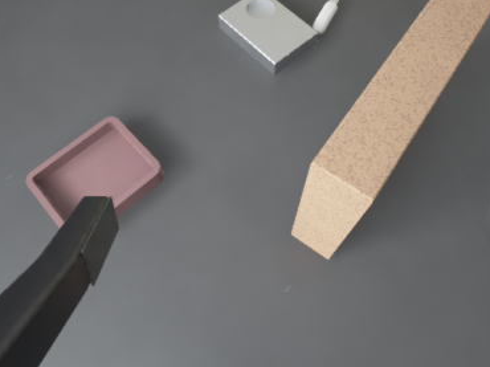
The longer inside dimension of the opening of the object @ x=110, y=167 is 8 cm.
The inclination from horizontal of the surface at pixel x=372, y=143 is 0 deg.
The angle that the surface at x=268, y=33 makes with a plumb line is 90 deg.
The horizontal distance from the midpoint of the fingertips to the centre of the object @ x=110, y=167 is 17 cm.
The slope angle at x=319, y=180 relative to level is 90 deg.
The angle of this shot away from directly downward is 23 deg.
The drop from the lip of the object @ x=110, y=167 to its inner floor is 1 cm.
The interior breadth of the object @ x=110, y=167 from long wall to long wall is 6 cm.
